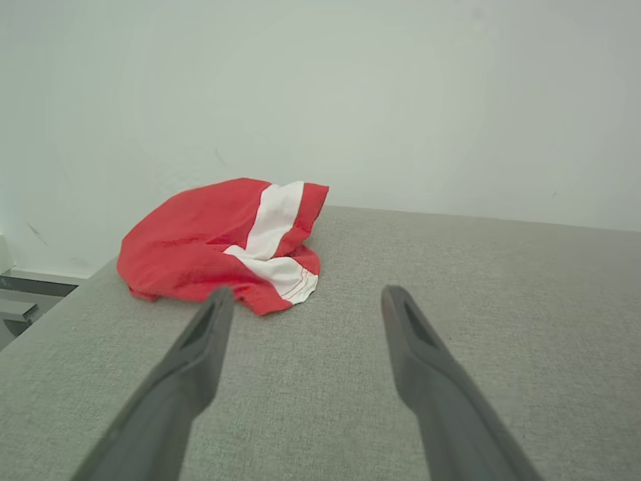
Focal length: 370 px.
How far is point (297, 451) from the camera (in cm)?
20.9
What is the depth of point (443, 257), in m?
0.365
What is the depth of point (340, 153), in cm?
63.0
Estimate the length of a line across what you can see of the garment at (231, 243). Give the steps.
Real size ≈ 18.9 cm
Endpoints: (128, 233), (313, 251)
Apparent size = √((313 − 128)² + (251 − 233)²) = 186 px
